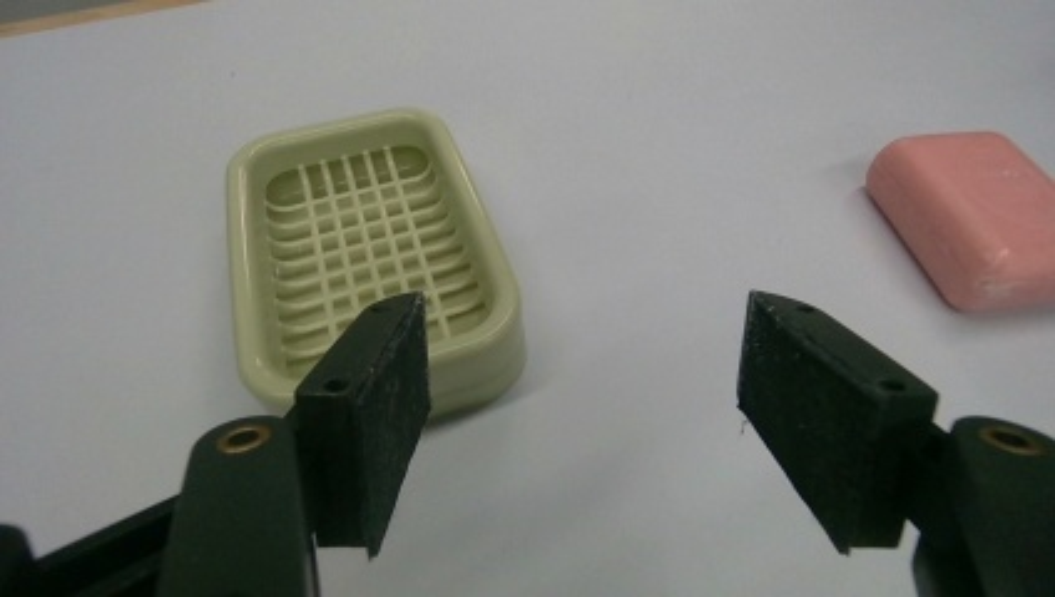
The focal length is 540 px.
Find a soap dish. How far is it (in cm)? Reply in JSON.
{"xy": [367, 254], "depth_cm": 19.4}
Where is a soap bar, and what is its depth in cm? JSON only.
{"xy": [976, 217], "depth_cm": 19.4}
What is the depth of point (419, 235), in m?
0.201
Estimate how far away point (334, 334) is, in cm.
17.5
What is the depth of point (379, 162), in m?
0.227
